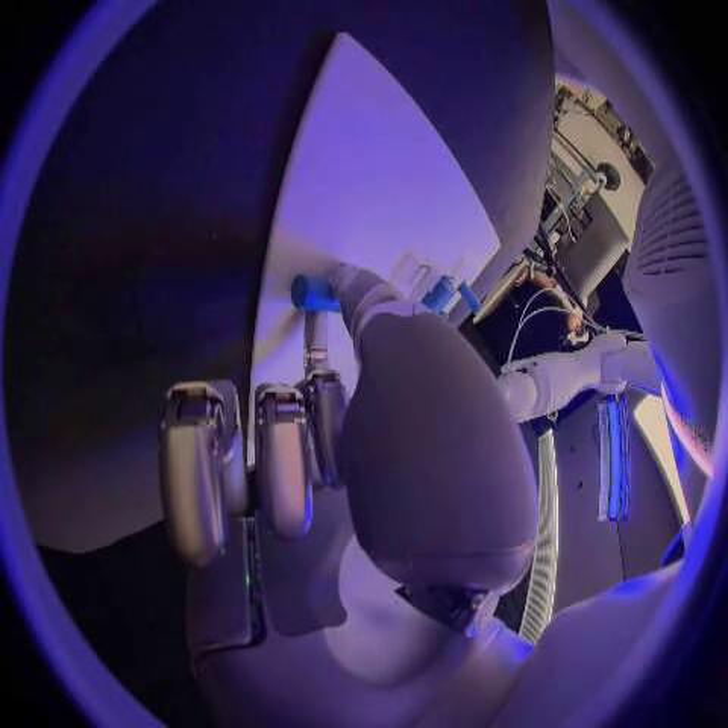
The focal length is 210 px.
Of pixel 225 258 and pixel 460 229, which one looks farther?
pixel 460 229

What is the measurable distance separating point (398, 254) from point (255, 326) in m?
0.11

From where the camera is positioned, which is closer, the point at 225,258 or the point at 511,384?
the point at 225,258

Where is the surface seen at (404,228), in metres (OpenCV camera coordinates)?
(0.030, -0.072, 0.125)

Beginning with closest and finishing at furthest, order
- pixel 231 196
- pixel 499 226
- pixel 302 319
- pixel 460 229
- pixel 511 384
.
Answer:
1. pixel 231 196
2. pixel 302 319
3. pixel 460 229
4. pixel 499 226
5. pixel 511 384

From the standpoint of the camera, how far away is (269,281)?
91 mm

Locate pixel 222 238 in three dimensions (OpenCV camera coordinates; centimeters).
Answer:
(-5.5, -4.0, 6.5)

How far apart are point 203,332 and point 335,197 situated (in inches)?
3.34

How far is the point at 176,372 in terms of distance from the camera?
8.7 cm

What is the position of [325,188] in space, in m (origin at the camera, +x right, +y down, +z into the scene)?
(-0.015, -0.059, 0.075)

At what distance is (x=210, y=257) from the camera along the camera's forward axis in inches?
2.62

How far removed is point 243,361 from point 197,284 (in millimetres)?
59

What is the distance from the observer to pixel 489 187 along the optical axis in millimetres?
144

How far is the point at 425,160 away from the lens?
0.295 feet

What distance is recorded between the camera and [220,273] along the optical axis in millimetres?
75

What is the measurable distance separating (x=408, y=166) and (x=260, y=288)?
9.4 centimetres

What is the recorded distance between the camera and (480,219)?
17.7 centimetres

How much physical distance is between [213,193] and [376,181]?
0.241 feet

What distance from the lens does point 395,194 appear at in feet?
0.33

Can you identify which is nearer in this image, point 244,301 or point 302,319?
point 244,301

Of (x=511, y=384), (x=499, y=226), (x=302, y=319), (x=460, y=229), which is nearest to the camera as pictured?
(x=302, y=319)

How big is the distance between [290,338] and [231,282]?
57mm

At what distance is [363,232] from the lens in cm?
10.7
